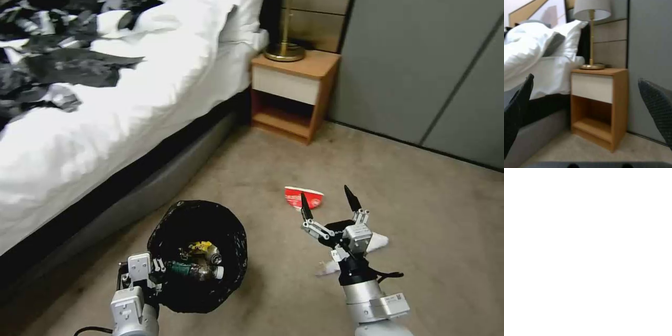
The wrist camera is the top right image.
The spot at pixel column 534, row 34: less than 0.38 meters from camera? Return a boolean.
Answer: False
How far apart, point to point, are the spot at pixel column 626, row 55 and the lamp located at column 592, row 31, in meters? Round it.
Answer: 0.31
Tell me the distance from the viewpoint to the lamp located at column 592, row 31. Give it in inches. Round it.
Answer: 40
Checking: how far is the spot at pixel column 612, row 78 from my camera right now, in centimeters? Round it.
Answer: 80
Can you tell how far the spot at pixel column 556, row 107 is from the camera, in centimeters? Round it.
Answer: 98
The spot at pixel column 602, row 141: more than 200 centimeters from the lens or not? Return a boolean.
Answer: False
